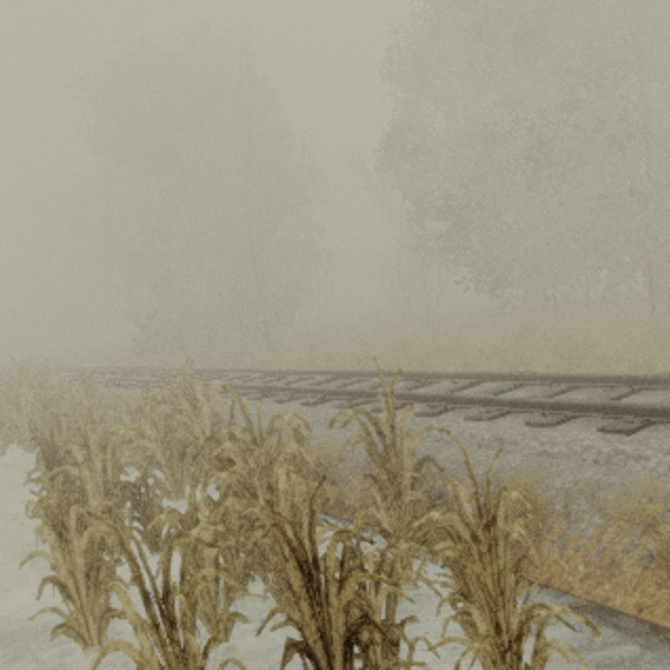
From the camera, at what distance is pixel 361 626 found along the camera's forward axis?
356 cm

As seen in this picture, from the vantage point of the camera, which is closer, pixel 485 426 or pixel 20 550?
pixel 485 426

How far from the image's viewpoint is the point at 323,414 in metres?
11.0

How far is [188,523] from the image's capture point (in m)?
5.18

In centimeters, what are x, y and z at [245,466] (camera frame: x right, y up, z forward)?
(-84, -128, 631)

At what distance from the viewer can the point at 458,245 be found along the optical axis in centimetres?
2373

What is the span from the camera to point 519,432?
7.81 metres

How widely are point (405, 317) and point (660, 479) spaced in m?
26.7

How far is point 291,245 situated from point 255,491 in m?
34.7

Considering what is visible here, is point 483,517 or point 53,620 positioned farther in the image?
point 53,620

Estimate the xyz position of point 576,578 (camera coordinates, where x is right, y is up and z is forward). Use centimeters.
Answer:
(200, -202, 523)

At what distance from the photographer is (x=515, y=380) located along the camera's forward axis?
1059cm

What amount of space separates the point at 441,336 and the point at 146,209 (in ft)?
89.2

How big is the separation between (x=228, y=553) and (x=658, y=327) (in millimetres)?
14538

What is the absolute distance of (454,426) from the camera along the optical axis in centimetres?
865

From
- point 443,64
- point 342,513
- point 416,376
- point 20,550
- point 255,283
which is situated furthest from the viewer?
point 255,283

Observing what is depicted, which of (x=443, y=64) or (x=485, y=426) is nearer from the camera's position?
(x=485, y=426)

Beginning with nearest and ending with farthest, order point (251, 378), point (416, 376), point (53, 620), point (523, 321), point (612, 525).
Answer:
1. point (612, 525)
2. point (53, 620)
3. point (416, 376)
4. point (251, 378)
5. point (523, 321)

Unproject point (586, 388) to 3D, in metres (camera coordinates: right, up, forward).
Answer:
(3.67, -0.82, 9.64)
